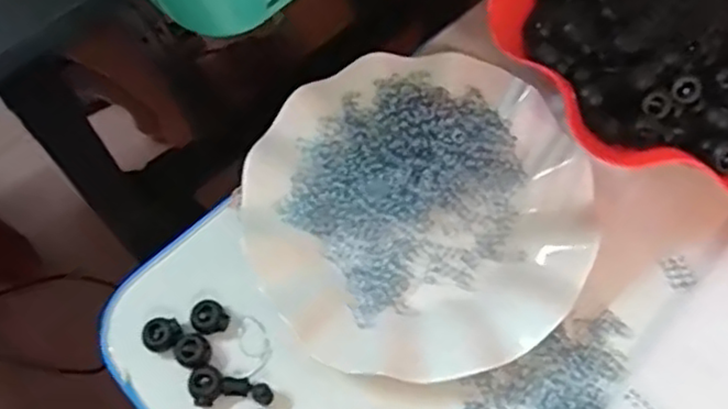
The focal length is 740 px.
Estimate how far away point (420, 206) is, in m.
0.389
